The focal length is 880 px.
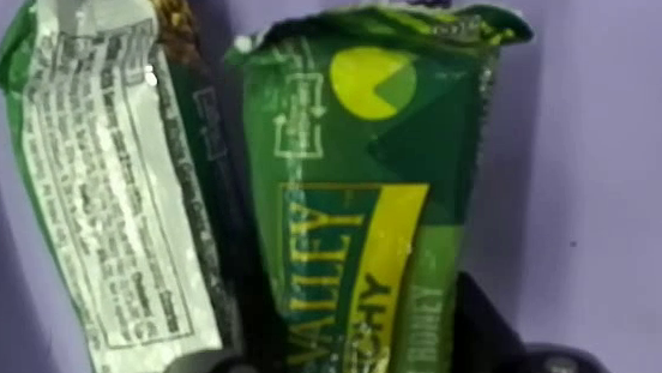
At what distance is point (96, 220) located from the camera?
16.8cm

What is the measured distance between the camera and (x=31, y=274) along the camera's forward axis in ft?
0.658

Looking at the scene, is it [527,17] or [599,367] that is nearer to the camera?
[599,367]

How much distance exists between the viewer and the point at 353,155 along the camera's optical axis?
0.143m

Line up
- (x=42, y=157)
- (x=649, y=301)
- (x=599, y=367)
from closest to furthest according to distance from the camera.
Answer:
1. (x=599, y=367)
2. (x=42, y=157)
3. (x=649, y=301)

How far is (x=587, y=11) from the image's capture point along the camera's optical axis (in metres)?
0.182

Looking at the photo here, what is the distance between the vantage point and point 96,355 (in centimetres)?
17.4

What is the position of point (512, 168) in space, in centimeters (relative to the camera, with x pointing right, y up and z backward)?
(3.6, 0.3, -18.9)

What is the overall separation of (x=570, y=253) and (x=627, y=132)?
0.088 ft

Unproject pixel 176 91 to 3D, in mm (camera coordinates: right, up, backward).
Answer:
(-29, 18, -165)

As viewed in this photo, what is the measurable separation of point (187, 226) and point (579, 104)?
8.2 cm

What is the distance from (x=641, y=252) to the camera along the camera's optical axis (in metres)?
0.190

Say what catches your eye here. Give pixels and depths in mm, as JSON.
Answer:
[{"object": "green wrapped bar", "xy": [354, 126], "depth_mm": 142}, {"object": "purple plate", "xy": [655, 175], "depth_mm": 187}]

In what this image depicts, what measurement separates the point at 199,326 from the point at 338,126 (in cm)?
5.3

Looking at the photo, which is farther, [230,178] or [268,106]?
[230,178]

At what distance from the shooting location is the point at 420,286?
15.1 centimetres

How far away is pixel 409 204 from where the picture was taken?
147mm
